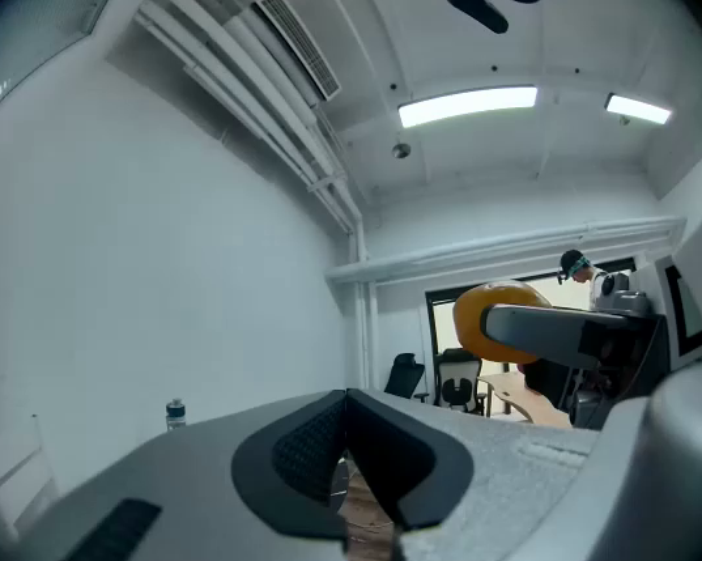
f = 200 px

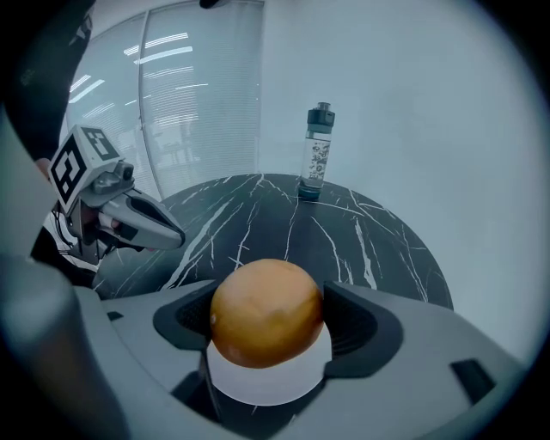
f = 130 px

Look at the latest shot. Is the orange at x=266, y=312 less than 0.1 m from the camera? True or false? true
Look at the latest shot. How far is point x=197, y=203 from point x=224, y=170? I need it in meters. 0.85 m
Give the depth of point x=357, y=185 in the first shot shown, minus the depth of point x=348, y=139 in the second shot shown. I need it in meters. 1.92 m
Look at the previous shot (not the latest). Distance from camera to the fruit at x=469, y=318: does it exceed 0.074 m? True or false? true
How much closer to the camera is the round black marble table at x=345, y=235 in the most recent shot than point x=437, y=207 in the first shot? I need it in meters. 2.29 m
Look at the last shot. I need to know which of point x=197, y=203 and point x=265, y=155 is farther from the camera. point x=265, y=155
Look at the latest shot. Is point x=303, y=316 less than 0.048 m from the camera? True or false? false
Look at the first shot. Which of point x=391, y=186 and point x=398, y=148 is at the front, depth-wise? point x=398, y=148
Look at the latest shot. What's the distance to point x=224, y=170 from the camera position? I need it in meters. 1.07 m
